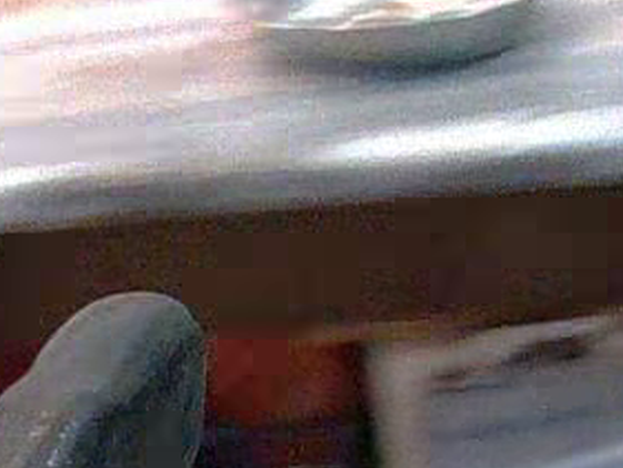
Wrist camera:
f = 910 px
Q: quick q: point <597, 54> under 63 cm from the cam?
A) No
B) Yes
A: B) Yes
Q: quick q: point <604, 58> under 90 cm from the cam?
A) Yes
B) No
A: A) Yes
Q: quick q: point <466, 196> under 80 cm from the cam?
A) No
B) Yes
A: B) Yes
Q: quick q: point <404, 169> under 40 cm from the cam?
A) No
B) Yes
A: B) Yes
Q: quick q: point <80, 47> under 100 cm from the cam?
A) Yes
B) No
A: A) Yes
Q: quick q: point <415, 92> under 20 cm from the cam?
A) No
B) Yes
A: A) No
